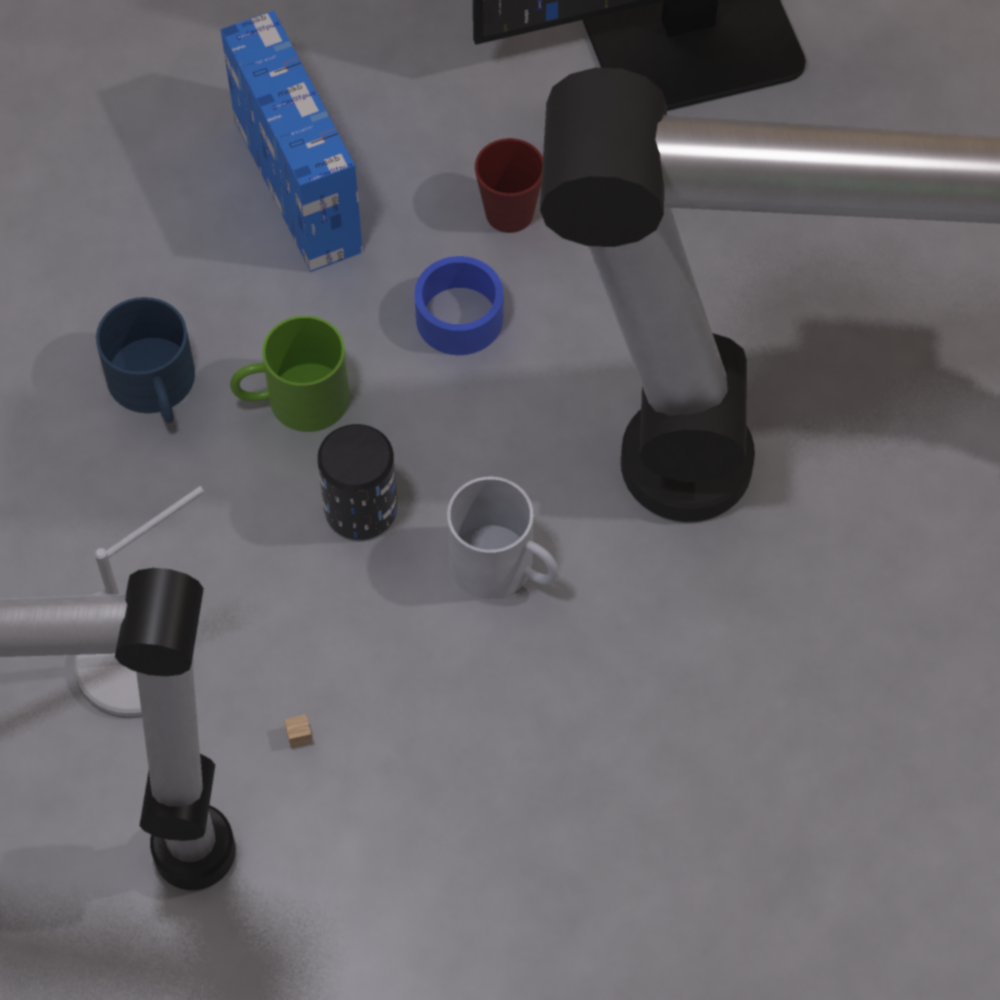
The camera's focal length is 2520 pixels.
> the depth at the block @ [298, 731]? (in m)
2.39 metres
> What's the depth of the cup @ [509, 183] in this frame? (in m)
2.70 metres
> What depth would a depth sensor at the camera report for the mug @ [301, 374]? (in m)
2.60 metres
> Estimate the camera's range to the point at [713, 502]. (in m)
2.50 metres
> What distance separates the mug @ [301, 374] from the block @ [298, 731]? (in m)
0.41 metres
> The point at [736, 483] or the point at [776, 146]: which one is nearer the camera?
The point at [776, 146]
